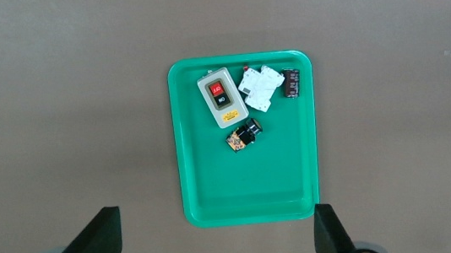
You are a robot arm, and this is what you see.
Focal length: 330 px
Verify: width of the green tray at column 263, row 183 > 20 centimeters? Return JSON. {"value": true}
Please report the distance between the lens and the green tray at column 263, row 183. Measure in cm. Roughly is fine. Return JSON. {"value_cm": 65}
